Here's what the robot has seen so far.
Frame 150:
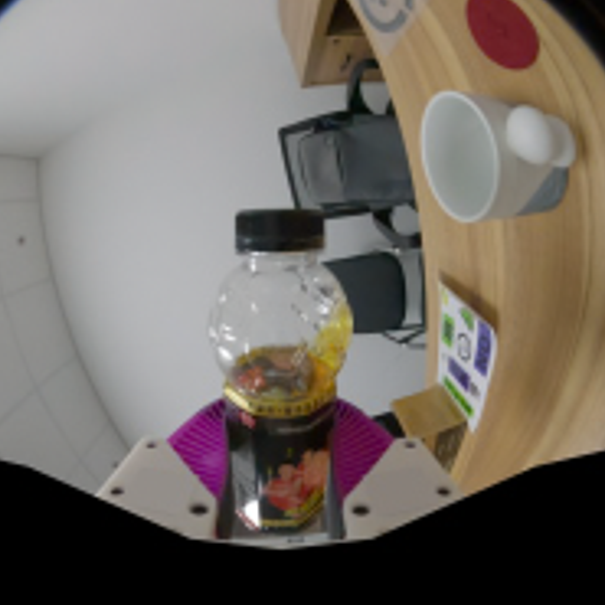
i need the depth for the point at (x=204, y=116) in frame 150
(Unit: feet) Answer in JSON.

{"result_ft": 4.1}

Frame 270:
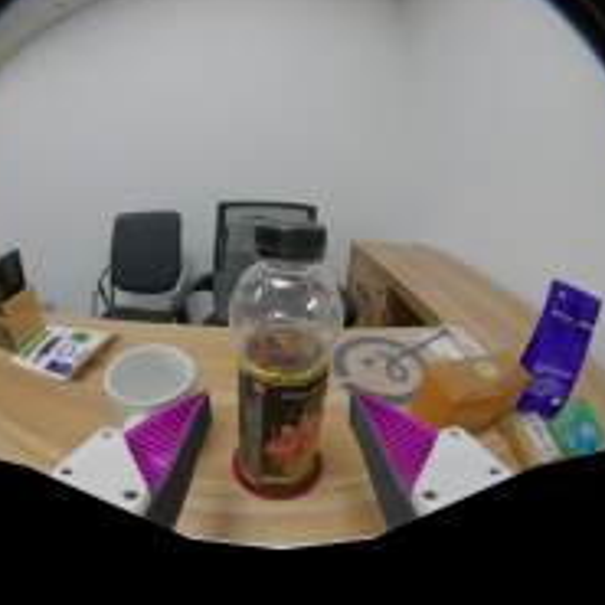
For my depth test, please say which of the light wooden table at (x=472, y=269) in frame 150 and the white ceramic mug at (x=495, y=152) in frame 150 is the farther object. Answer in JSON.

{"result": "light wooden table"}

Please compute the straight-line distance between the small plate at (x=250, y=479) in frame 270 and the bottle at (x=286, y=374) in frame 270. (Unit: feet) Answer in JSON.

{"result_ft": 0.5}

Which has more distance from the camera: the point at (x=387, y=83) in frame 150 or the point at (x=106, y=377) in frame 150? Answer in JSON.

{"result": "point at (x=106, y=377) in frame 150"}

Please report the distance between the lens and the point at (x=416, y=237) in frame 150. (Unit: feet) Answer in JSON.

{"result_ft": 2.8}

